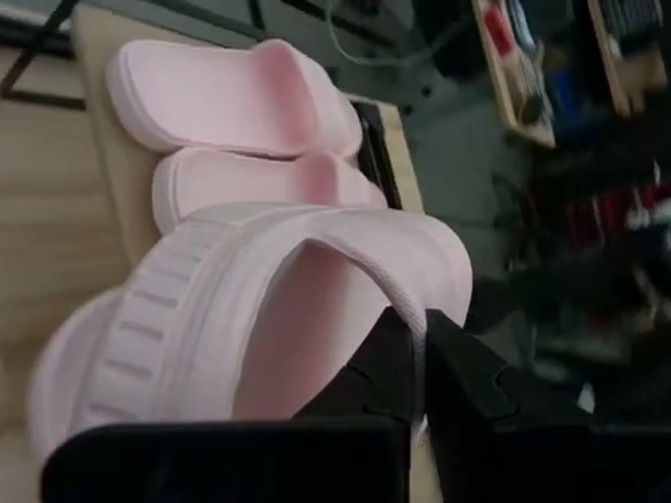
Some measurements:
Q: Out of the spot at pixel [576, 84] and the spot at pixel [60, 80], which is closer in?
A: spot at pixel [60, 80]
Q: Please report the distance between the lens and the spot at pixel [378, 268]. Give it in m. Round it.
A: 0.09
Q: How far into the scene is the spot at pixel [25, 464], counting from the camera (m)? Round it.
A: 0.36
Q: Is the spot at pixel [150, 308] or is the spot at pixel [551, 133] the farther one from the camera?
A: spot at pixel [551, 133]
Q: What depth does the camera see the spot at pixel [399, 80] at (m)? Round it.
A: 2.97
